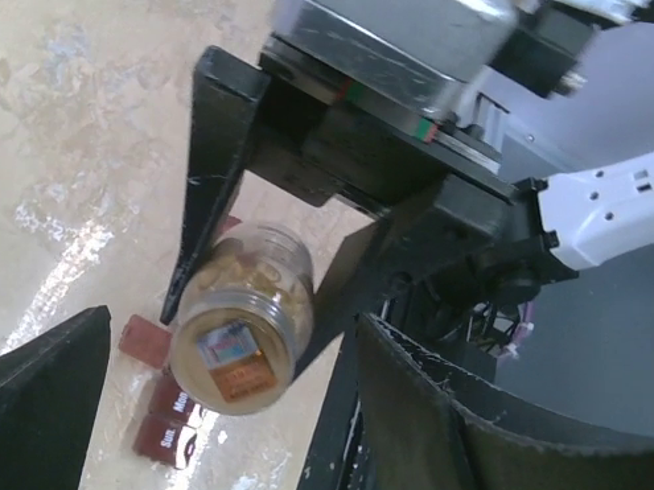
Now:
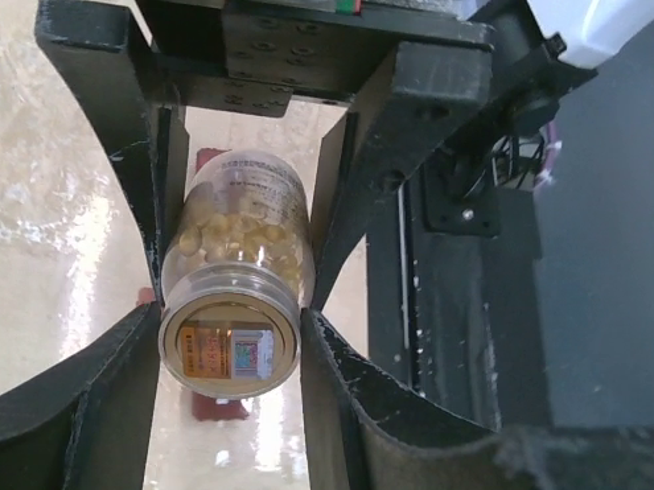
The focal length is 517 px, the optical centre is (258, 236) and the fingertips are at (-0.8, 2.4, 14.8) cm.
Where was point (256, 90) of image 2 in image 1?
[314, 175]
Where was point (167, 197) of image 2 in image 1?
[215, 230]
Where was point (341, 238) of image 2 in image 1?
[340, 314]
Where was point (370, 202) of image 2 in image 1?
[378, 293]
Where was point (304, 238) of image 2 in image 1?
[310, 302]
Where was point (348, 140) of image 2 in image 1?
[377, 238]
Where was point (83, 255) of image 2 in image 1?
[92, 267]
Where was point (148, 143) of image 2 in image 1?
[225, 179]
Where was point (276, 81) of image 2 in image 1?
[336, 173]
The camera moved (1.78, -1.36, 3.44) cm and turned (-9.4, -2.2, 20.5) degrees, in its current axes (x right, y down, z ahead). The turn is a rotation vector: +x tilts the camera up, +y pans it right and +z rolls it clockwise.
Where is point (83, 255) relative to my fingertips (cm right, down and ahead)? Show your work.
Match in image 1: (92, 267)
Lens distortion: small
Corrected for the turn = (92, 267) rotated by (9.4, 2.2, -20.5) degrees = (120, 236)
Disparity in x = 120 − 83 = 37 px
Pixels from centre = 120 − 258 = -138 px
Depth = (focal length × move right − pixels from centre × move ahead) ÷ disparity = (517 × 1.78 − (-138) × 3.44) ÷ 37 = (920.26 − (-474.72)) ÷ 37 = 1394.98 ÷ 37 = 37.7 cm
Right of the camera = (x − centre x) × depth ÷ focal length = (83 − 258) × 37.7 ÷ 517 = -12.8 cm
Down from the camera = (y − centre y) × depth ÷ focal length = (255 − 236) × 37.7 ÷ 517 = 1.4 cm
Offset = (right, down, depth) − fingertips = (-12.8, 1.4, 37.7) − (-0.8, 2.4, 14.8) = (-12.0, -1.0, 22.9) cm
Between the fingers? no
